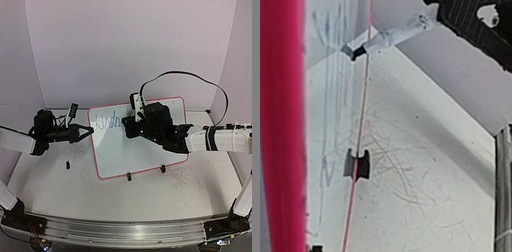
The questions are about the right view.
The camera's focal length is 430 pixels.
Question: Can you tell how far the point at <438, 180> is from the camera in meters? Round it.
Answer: Maybe 0.58 m.

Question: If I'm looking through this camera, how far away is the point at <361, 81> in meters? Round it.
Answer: That's 0.60 m.

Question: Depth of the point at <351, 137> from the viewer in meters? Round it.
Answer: It's about 0.49 m away.

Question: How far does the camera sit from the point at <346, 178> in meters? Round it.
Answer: Around 0.45 m.

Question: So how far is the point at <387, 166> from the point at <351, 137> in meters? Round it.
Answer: I get 0.06 m.

